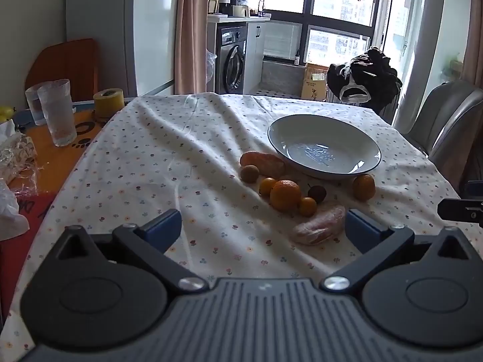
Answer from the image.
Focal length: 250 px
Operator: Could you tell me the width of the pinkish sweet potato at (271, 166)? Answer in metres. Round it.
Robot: 0.03 m.
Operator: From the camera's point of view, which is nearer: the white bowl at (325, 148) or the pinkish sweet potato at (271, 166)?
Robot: The pinkish sweet potato.
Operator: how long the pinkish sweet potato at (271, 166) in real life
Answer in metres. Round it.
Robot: 0.07 m.
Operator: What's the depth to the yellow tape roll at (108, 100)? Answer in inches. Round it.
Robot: 19 in.
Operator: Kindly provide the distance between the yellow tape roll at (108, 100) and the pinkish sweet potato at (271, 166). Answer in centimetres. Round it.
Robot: 42 cm.
